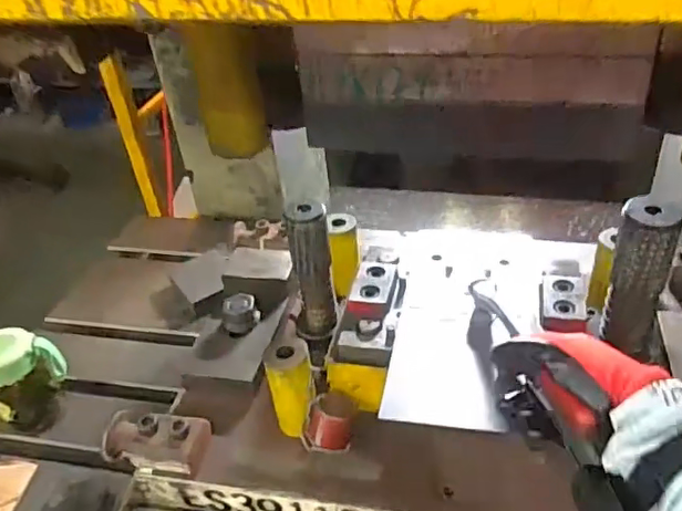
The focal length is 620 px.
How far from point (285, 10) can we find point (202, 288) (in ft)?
2.73

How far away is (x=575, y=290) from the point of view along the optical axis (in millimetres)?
576

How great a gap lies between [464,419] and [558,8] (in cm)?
41.2

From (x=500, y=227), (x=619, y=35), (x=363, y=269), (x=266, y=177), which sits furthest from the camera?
(x=500, y=227)

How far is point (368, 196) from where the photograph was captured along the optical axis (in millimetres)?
1547

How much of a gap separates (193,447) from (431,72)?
1.261 ft

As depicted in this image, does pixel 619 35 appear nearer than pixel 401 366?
Yes

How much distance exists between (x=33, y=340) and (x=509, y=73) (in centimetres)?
64.9

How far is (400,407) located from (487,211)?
101.7 cm

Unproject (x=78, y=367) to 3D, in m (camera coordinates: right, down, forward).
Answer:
(-0.337, 0.145, 0.824)

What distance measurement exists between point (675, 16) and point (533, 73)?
0.813ft

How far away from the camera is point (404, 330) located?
572 mm

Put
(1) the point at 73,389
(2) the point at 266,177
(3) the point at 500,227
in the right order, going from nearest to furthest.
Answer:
(1) the point at 73,389 → (2) the point at 266,177 → (3) the point at 500,227

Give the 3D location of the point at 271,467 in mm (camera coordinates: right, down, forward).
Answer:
(-63, 196, 579)

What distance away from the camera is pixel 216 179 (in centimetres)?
111.1

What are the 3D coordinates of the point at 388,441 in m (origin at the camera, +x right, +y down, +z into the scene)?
(0.045, 0.177, 0.589)

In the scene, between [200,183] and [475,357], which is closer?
[475,357]

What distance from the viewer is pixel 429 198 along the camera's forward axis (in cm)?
150.7

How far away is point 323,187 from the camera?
53.20 inches

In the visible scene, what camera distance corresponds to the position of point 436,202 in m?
1.50

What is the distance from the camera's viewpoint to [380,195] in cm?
153.8

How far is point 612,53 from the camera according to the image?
352mm

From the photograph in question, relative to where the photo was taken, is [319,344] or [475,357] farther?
[319,344]
